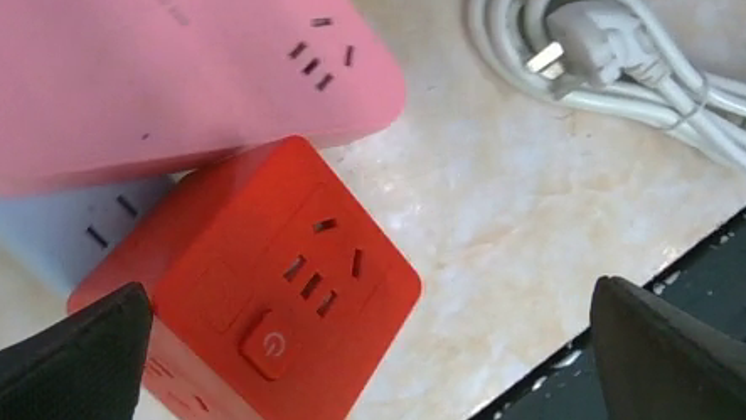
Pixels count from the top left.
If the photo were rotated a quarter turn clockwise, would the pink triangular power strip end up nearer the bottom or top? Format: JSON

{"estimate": "top"}

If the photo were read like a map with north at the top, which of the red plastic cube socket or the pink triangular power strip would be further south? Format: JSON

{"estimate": "the red plastic cube socket"}

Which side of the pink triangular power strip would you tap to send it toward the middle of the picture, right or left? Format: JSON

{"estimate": "left"}

